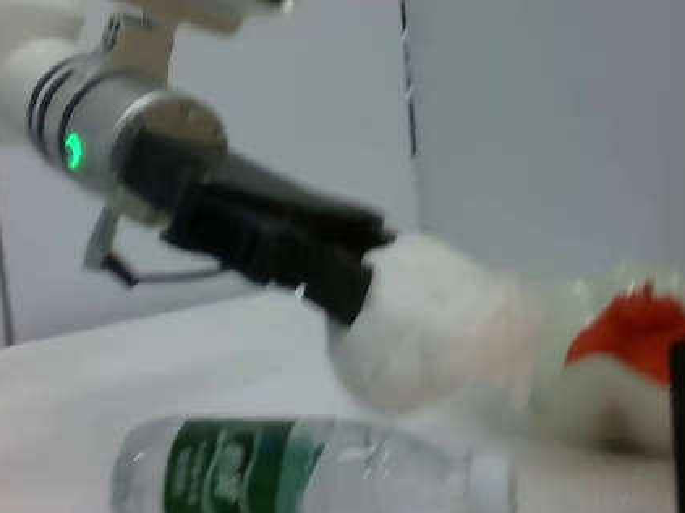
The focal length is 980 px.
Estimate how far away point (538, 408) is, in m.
0.535
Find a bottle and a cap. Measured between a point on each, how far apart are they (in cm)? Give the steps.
Bottle: at (193, 479), depth ≈ 42.4 cm
Cap: at (493, 471), depth ≈ 41.5 cm
Difference in the image plane ≈ 12.8 cm
Depth difference = 42.4 - 41.5 = 0.9 cm
Distance = √(difference in the image plane² + depth difference²) = √(12.8² + 0.9²) = 12.8 cm
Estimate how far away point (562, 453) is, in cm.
53.4
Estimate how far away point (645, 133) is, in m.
0.722
